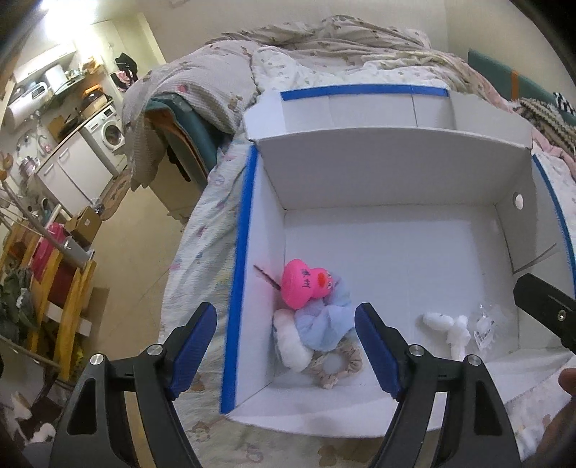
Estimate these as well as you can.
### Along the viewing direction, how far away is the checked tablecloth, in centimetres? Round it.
not in this picture

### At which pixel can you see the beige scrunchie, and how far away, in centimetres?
(338,365), 20 cm

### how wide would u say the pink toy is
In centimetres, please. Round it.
5

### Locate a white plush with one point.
(450,328)

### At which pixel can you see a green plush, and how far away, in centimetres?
not in view

